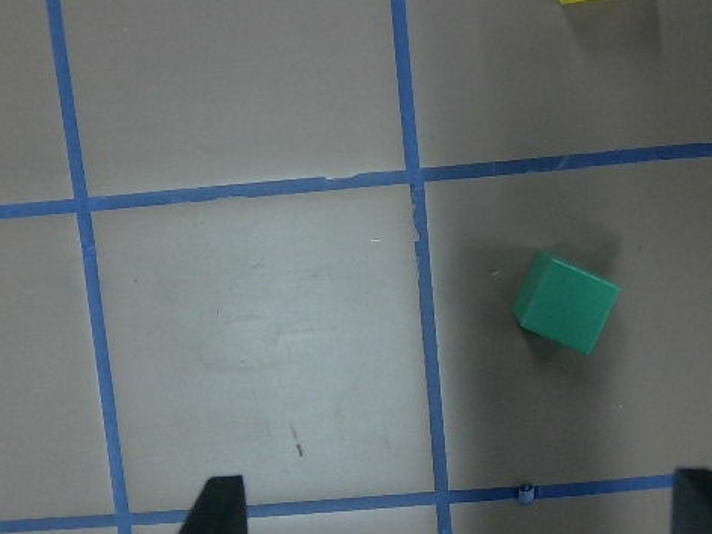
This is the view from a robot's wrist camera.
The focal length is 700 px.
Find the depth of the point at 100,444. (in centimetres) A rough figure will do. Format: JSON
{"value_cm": 54}
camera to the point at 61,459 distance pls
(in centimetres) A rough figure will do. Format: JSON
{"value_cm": 54}
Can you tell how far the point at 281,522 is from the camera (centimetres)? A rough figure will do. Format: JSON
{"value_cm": 54}
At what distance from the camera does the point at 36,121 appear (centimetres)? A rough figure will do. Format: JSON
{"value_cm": 51}
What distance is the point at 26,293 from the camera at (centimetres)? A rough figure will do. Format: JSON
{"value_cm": 53}
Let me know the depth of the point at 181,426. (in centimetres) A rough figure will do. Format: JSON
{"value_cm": 53}
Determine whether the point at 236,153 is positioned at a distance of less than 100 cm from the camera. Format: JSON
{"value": true}
